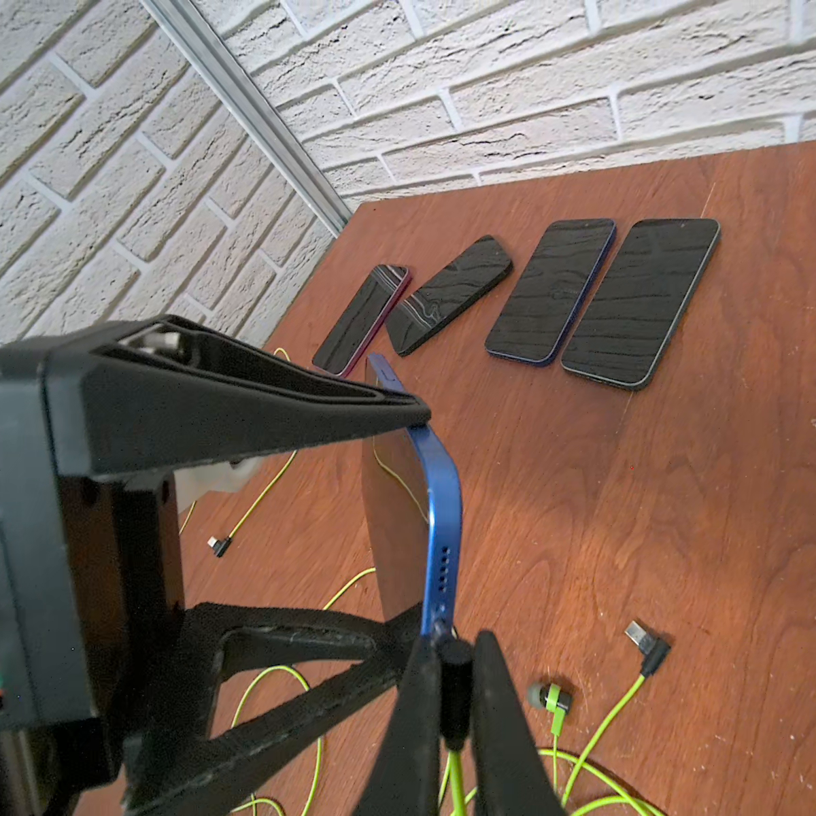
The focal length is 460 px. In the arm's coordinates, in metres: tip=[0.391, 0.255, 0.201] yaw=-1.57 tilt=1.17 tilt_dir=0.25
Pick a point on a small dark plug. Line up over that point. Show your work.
Small dark plug: pixel (455, 672)
Going straight down, the gripper lands at: (461, 662)
Error right in the image ≈ 0.008 m
Error up in the image ≈ -0.003 m
Image right, in the arm's axes = (cos(yaw), sin(yaw)) = (cos(-1.57), sin(-1.57)) = (0.001, -1.000)
Image up, in the arm's axes = (-sin(yaw), cos(yaw)) = (1.000, 0.001)
Move = error right × image right + error up × image up = 0.008 × (0.001, -1.000) + (-0.003) × (1.000, 0.001) = (-0.003, -0.008) m
New position = tip + move = (0.391, 0.255) + (-0.003, -0.008) = (0.388, 0.247) m
Length of the move = √((-0.003)² + (-0.008)²) = 0.009 m
Lined up to begin with (within 0.02 m)? 0.009 < 0.02, so yes
